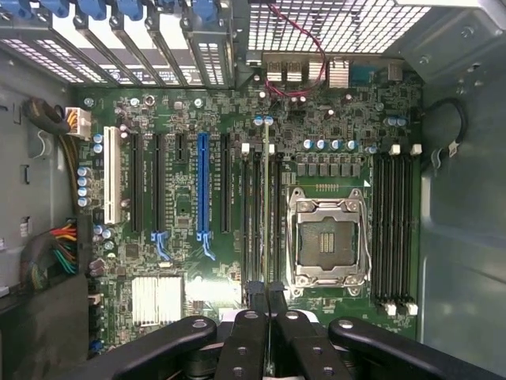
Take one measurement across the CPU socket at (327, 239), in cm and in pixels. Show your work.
True size: about 8.4 cm
Edge pixels: (327, 199), (328, 287)
Apparent size = sqrt((328 - 327)^2 + (287 - 199)^2) = 88 px
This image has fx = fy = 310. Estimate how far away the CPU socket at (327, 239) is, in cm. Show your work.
Distance from the camera = focal length * true size / apparent size = 310 * 8.4 / 88 = 29.6 cm
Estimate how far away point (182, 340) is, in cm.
9.1
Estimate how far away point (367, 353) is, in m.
0.093
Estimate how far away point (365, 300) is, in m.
0.303
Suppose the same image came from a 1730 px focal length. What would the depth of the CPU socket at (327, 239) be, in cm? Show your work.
Distance from the camera = focal length * true size / apparent size = 1730 * 8.4 / 88 = 165.1 cm
